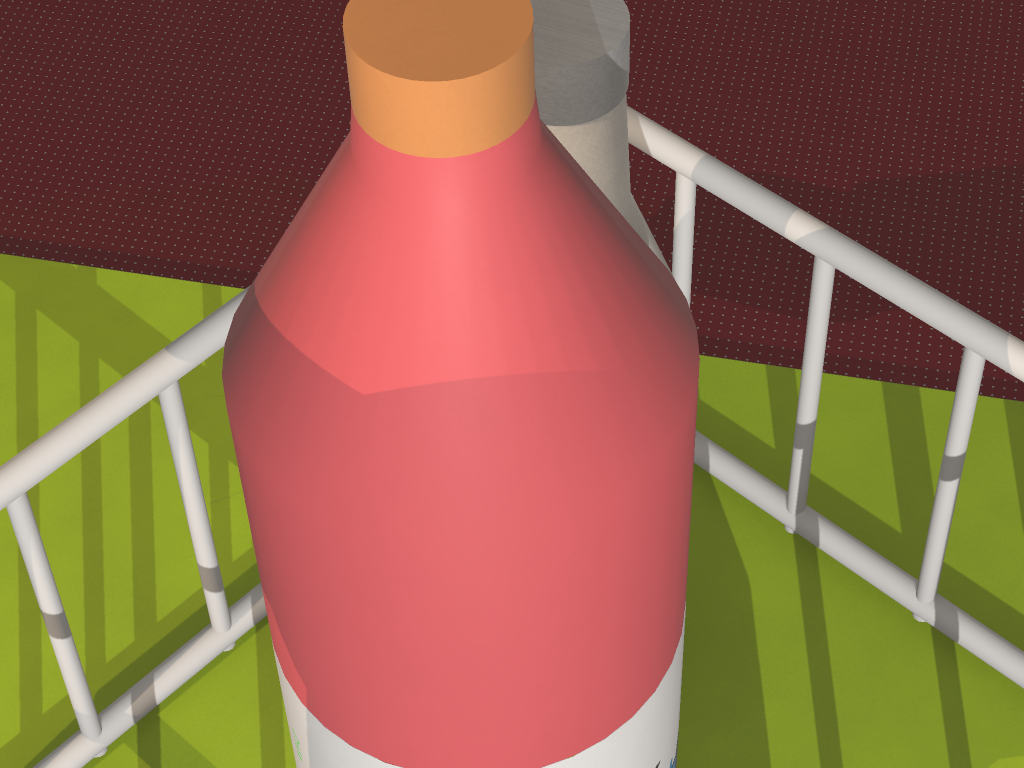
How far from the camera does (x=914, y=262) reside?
167.3 centimetres

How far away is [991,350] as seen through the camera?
1.767ft

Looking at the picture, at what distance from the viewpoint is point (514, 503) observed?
1.207 ft

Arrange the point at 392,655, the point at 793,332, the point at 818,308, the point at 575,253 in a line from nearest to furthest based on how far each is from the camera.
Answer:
1. the point at 575,253
2. the point at 392,655
3. the point at 818,308
4. the point at 793,332

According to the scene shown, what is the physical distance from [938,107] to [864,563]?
1.210 m

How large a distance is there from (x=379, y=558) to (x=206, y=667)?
0.882 feet

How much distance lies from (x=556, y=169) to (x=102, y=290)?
40.1 cm

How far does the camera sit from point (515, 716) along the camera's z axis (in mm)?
413

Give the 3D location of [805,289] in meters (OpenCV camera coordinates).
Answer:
(0.225, -0.073, 1.657)

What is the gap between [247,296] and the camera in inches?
15.69

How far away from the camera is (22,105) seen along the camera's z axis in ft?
5.973

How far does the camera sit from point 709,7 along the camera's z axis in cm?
188.0

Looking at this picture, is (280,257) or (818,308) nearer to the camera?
(280,257)

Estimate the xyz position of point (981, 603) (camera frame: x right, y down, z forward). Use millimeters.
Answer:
(139, 65, 639)

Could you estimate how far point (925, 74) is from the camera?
5.956 ft

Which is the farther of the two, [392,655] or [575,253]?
[392,655]

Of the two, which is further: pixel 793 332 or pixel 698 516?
pixel 793 332

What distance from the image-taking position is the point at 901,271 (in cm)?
55.4

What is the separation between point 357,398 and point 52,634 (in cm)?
23.3

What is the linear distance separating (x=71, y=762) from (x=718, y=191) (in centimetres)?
23.9

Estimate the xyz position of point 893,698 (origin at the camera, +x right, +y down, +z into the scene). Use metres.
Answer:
(0.109, 0.090, 0.619)

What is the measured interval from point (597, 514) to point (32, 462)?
196 millimetres

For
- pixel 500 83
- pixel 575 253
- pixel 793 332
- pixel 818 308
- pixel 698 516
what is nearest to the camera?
pixel 500 83
